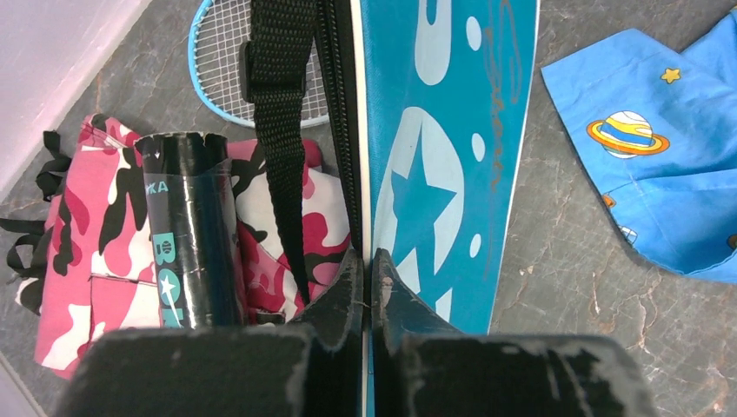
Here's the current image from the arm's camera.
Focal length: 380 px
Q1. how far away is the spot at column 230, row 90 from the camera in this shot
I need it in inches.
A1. 15.2 in.

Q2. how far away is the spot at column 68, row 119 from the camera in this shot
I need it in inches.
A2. 17.2 in.

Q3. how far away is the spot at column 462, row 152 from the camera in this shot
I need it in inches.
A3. 8.2 in.

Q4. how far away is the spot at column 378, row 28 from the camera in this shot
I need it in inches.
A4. 4.8 in.

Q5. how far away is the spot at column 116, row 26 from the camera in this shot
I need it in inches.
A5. 16.9 in.

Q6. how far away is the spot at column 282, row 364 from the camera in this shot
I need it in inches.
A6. 1.3 in.

